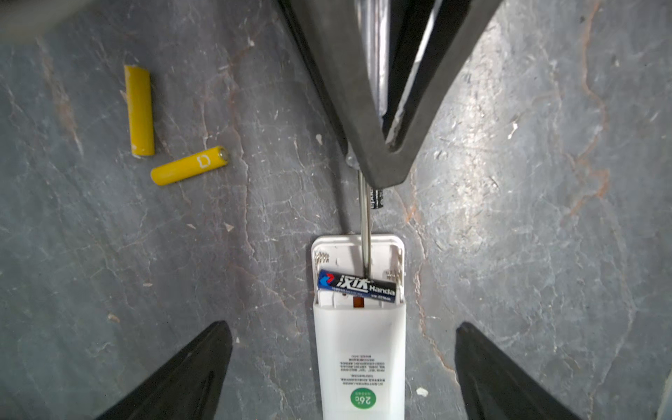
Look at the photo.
Say whether the spot at (543, 380) is located less than 2.6in from the camera that shot this. Return a boolean. False
Can you see whether the spot at (391, 173) or the scuffed grey bench near (546, 218) is farther from the camera? scuffed grey bench near (546, 218)
What is the distance between the camera and the open remote near (359, 349) (inches)? 5.4
Tell me the distance from the camera to the askew black battery near (356, 286). Give it in inches. 5.1
